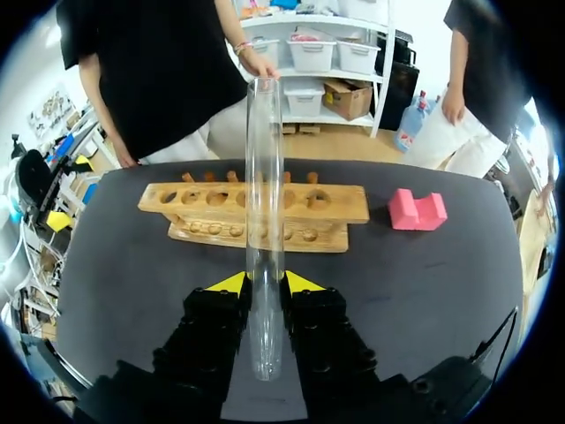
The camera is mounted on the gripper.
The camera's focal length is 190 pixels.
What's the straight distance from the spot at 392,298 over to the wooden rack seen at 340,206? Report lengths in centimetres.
Around 14.3 cm
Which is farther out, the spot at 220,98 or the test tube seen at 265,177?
The spot at 220,98
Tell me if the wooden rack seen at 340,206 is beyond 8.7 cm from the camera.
Yes
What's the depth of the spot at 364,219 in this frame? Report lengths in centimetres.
Around 13.9 cm
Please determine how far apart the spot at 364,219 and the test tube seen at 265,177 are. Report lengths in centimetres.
Around 9.1 cm
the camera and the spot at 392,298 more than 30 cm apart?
No
